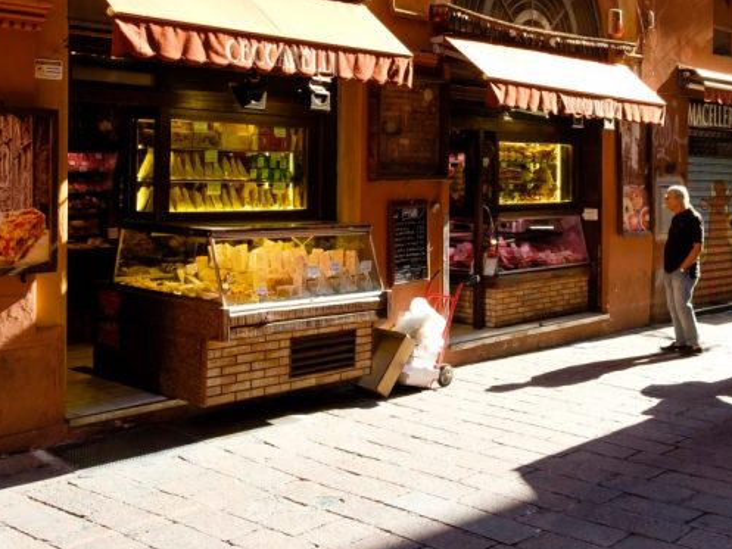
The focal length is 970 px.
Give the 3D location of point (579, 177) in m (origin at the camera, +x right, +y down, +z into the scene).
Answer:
(2.58, -1.19, 11.71)

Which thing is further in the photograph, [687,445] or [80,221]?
[80,221]

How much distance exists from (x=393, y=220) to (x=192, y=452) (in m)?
3.17

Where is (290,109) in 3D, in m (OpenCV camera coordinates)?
(-0.67, -1.48, 8.61)

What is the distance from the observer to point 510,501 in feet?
18.6

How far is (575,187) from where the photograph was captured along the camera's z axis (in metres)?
11.7

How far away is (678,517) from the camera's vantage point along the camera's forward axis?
5.42m

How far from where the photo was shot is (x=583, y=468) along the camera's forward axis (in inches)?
248

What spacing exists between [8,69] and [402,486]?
3.62 metres

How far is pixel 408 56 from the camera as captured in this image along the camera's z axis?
25.3 ft

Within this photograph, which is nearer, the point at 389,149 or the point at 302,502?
the point at 302,502

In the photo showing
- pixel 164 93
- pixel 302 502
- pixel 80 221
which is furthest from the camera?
pixel 80 221

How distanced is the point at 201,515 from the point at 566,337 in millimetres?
6416

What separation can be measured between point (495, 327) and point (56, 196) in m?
5.40

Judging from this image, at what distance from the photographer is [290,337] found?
742 centimetres

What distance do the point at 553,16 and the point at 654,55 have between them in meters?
2.06

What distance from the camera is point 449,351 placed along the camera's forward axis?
9.54 m

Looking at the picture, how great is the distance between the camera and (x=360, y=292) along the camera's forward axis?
7.91 meters

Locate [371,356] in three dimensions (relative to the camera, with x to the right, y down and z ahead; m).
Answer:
(0.05, 0.68, 8.25)

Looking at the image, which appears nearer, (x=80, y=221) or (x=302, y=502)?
(x=302, y=502)

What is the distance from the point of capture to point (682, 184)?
41.9ft

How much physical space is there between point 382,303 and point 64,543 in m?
3.65

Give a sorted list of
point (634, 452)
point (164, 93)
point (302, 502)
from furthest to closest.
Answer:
point (164, 93) → point (634, 452) → point (302, 502)
